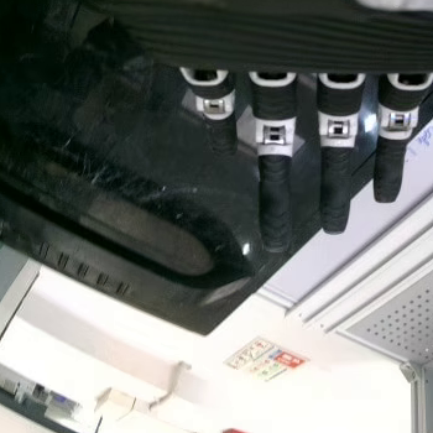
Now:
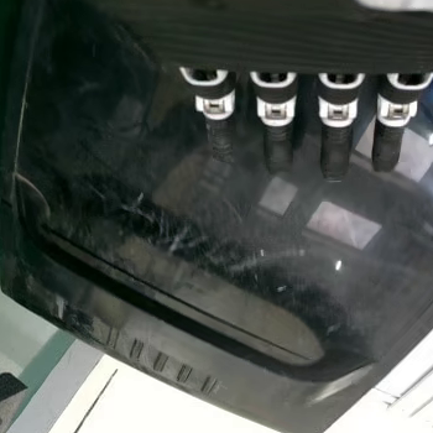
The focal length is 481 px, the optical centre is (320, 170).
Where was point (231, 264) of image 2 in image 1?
[140, 196]
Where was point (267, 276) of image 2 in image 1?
[168, 206]
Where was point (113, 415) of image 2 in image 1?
[35, 316]
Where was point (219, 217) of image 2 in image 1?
[130, 158]
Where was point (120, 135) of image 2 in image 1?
[52, 93]
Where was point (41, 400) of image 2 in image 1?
out of view
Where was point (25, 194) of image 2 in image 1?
out of view
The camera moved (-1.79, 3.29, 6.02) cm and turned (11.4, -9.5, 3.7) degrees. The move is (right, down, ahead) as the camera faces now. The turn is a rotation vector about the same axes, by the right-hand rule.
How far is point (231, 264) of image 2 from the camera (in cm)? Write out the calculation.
In image 1: (140, 196)
Lens distortion: too large to triangulate
Depth by eye: about 23.7 cm
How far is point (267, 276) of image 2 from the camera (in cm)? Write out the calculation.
In image 1: (168, 206)
Lens distortion: too large to triangulate
Depth by eye: about 23.8 cm
